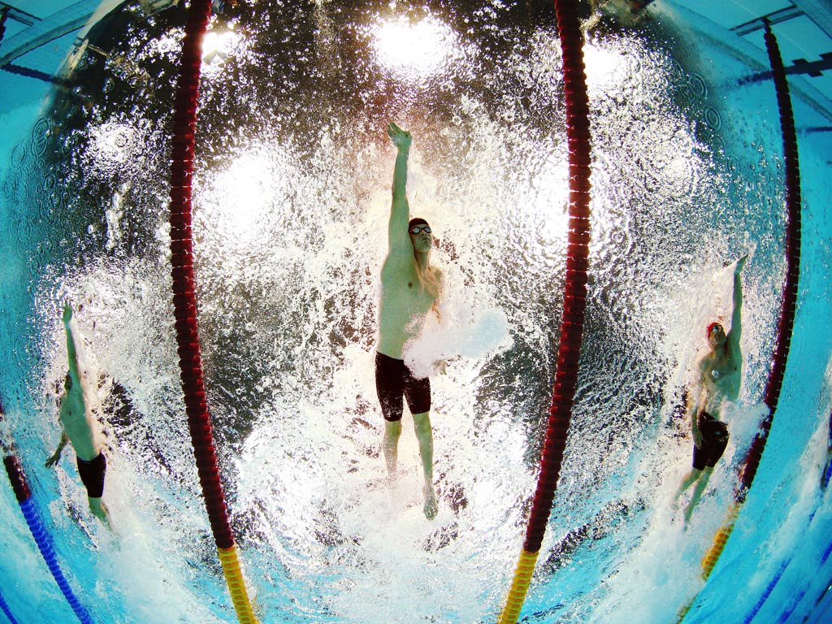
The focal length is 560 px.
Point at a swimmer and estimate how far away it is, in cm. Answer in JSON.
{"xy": [405, 322], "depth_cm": 319.0}
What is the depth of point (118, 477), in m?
3.35
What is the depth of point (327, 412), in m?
3.20
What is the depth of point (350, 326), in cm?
317.7
